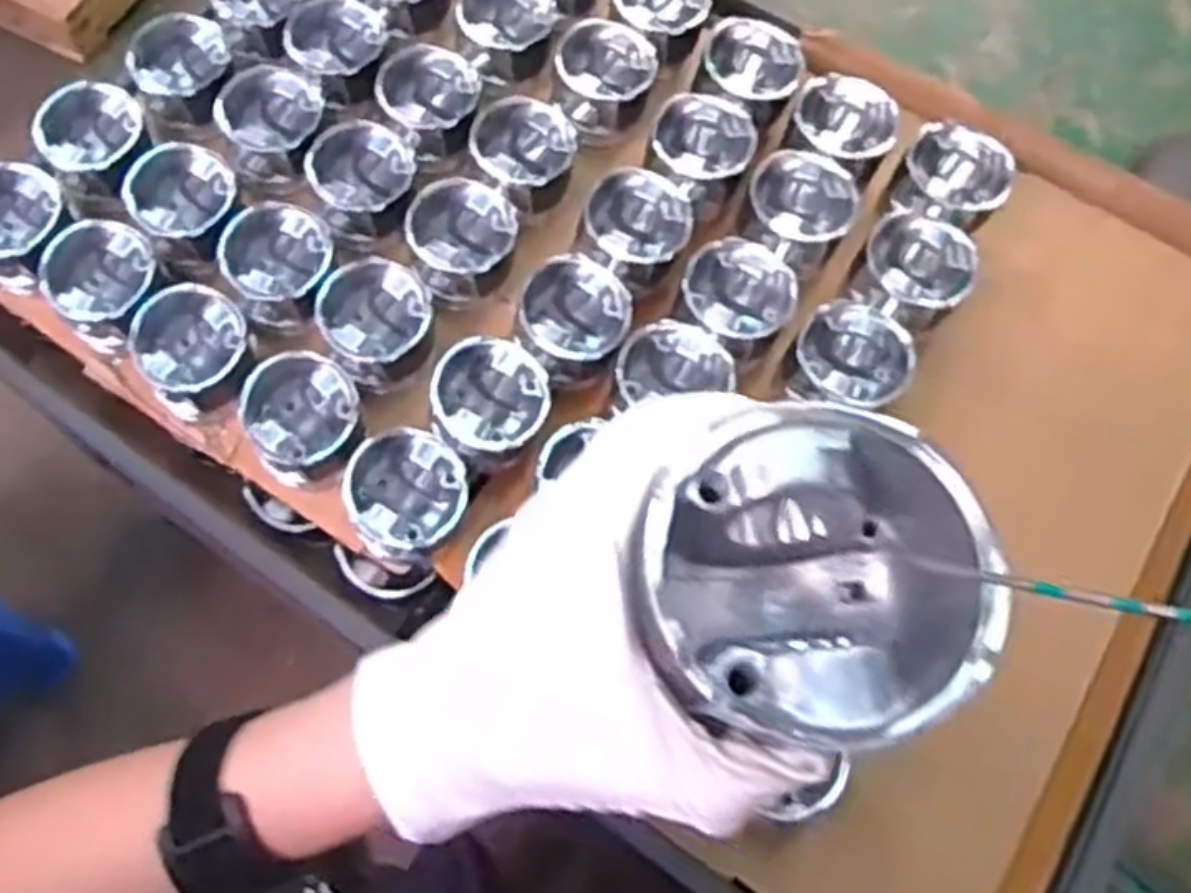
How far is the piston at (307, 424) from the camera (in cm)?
88.1
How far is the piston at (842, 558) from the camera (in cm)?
30.9
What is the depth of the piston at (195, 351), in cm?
89.2
